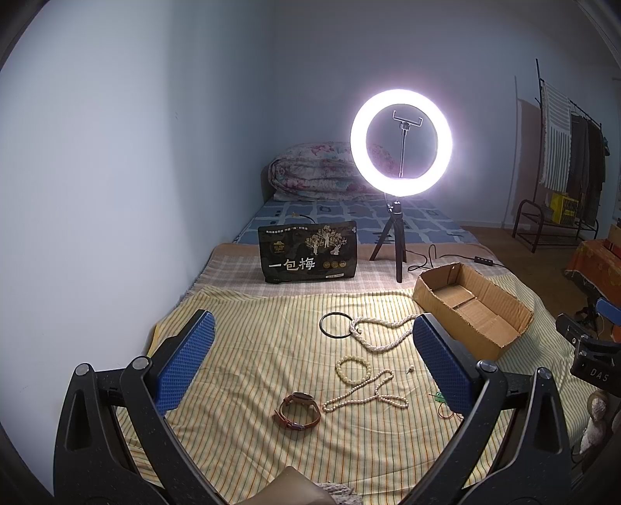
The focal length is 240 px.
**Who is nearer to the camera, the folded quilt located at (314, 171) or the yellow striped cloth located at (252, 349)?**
the yellow striped cloth

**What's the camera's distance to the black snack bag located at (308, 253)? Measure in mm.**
580 mm

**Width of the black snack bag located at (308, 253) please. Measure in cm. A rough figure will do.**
14 cm

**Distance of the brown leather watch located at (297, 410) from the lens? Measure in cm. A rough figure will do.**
29 cm

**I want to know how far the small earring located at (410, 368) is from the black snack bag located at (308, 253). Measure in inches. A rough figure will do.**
14 in

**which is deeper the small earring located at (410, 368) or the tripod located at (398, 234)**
the tripod

